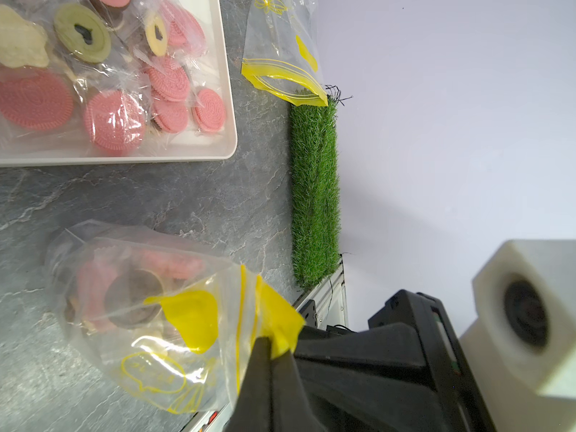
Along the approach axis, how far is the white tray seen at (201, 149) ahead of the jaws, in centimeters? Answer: about 22.4 centimeters
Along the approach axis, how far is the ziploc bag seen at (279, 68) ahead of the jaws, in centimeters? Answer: about 35.2 centimeters
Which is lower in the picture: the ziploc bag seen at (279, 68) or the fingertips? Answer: the fingertips
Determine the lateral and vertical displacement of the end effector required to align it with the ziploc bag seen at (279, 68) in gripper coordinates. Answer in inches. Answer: 0.9 inches right, 4.1 inches up
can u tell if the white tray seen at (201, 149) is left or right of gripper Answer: left
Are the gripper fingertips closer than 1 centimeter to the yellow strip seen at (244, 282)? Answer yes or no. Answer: no
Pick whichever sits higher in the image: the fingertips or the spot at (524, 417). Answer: the fingertips
